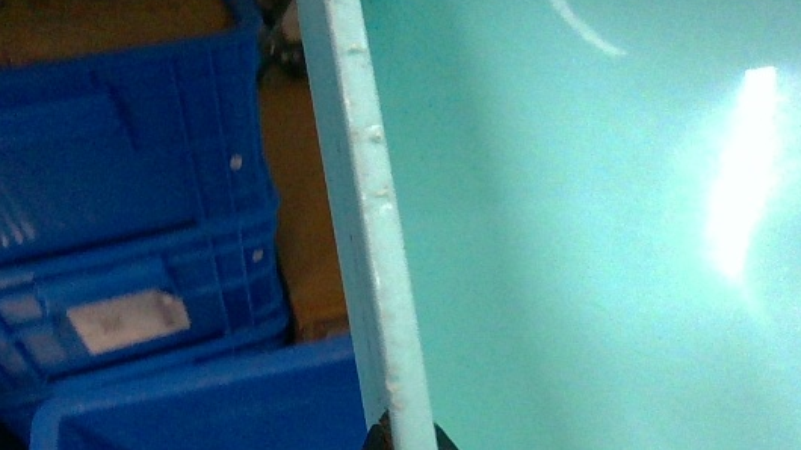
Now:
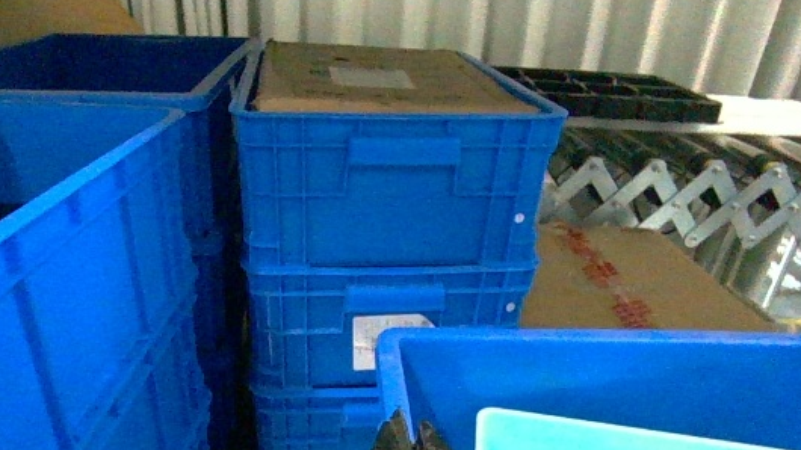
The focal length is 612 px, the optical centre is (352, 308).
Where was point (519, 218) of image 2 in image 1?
[235, 162]
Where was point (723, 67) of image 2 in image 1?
out of view
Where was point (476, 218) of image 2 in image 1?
[179, 174]
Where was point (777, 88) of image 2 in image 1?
out of view
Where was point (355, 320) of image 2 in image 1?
[69, 312]
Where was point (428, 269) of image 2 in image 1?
[136, 245]
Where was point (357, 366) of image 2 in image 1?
[95, 350]
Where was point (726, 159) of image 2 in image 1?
out of view
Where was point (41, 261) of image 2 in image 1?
out of view
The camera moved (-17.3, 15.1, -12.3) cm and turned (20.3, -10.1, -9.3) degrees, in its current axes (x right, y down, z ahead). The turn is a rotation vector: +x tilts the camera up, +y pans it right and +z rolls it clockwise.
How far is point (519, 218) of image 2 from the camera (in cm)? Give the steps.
Same point in image 1: (235, 162)
Lens distortion: small
Without the rotation = (235, 162) rotated by (-20.3, 10.1, 9.3) degrees = (353, 374)
Parallax in x = 353 - 519 = -166 px
Pixels from centre = 353 - 352 = 1 px
Depth = (focal length · move right - pixels from centre · move ahead) / parallax = (612 · (-17.3) - 1 · (-12.3)) / (-166) = (-10587.6 - (-12.3)) / (-166) = -10575.3 / (-166) = 63.7 cm
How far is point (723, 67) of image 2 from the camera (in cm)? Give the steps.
Same point in image 1: out of view, so can't triangulate
Depth ≈ 166.1 cm
